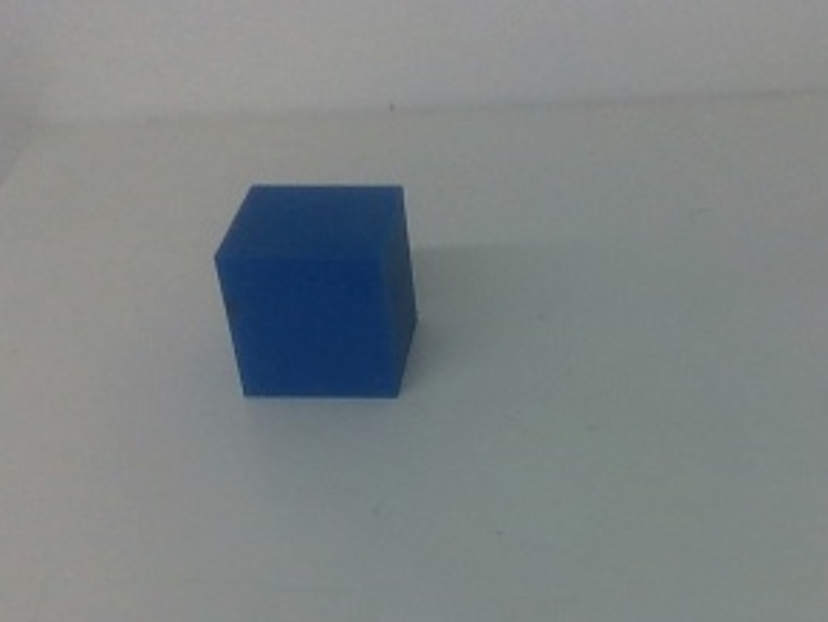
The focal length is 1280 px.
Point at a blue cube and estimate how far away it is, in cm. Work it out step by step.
Position in the image: (312, 255)
Edge pixels: (315, 188), (315, 394)
Size in pixels = 394 - 188 = 206 px
True size ~ 6.4 cm
Depth = focal length * true size / size in pixels = 1280 * 6.4 / 206 = 39.8 cm
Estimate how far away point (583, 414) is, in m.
0.390
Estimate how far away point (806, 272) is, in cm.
45.7
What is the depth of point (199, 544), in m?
0.346
